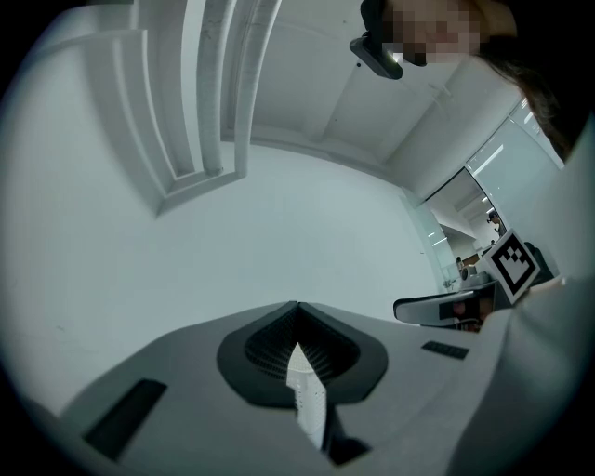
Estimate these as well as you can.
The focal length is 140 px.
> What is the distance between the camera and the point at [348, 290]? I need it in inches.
31.7 in
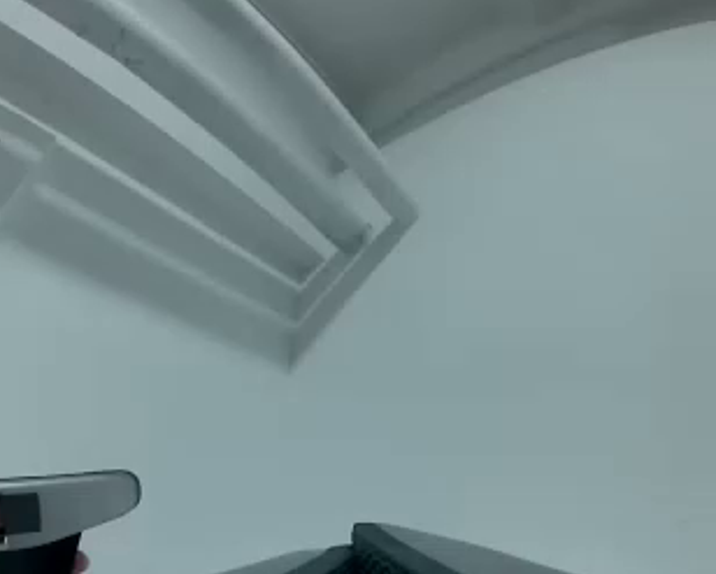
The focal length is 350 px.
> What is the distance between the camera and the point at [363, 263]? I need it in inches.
49.1 in
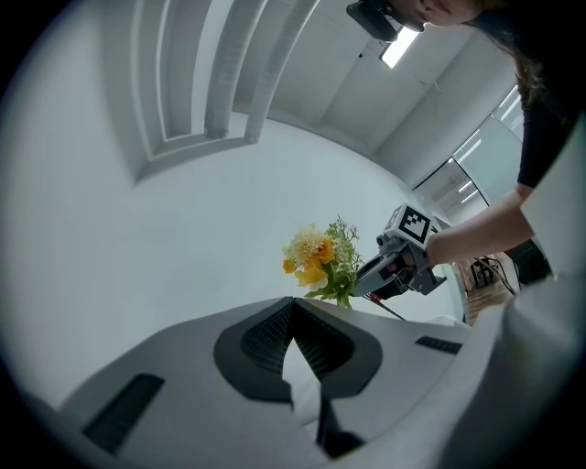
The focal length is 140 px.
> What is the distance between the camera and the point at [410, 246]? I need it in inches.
7.0 in
